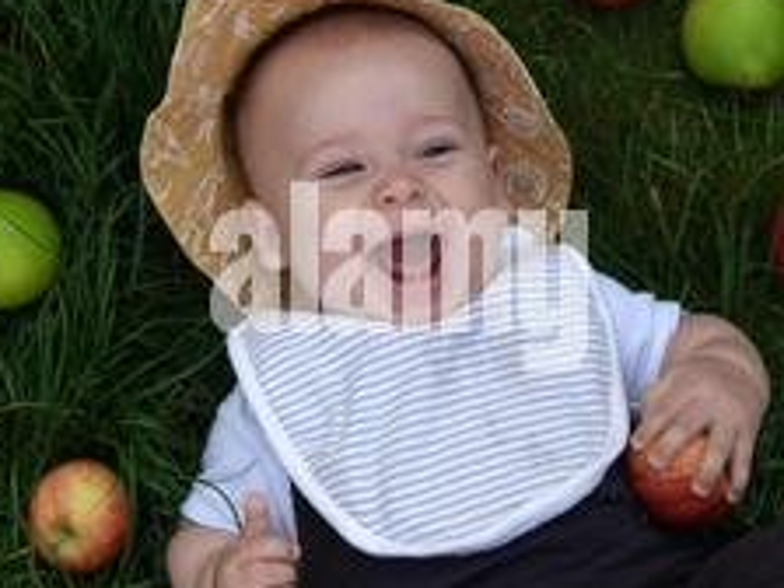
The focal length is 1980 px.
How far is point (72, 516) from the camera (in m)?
2.607
